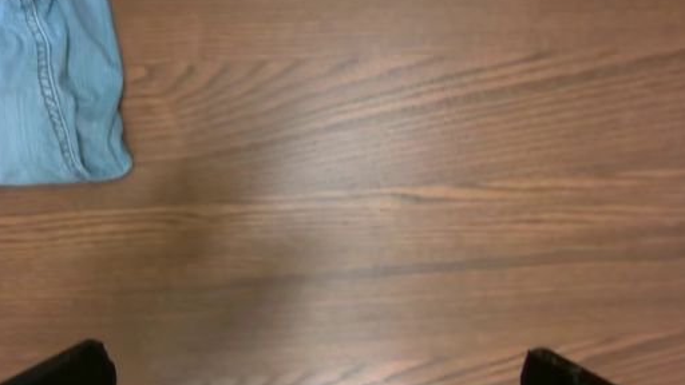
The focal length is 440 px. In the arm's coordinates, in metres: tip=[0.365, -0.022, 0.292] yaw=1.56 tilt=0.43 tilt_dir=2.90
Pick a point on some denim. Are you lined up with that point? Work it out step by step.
Denim: pixel (4, 64)
Going straight down, the gripper lands at: (280, 236)
Error right in the picture ≈ -0.215 m
Error up in the picture ≈ 0.138 m
Picture right, in the arm's axes = (cos(yaw), sin(yaw)) = (cos(1.56), sin(1.56)) = (0.011, 1.000)
Picture up, in the arm's axes = (-sin(yaw), cos(yaw)) = (-1.000, 0.011)
Move = error right × picture right + error up × picture up = -0.215 × (0.011, 1.000) + 0.138 × (-1.000, 0.011) = (-0.140, -0.213) m
Goal = tip + move = (0.365, -0.022) + (-0.140, -0.213) = (0.225, -0.235) m
Length of the move = √((-0.140)² + (-0.213)²) = 0.255 m
Lined up (within 0.02 m)? 0.255 ≥ 0.02, so no
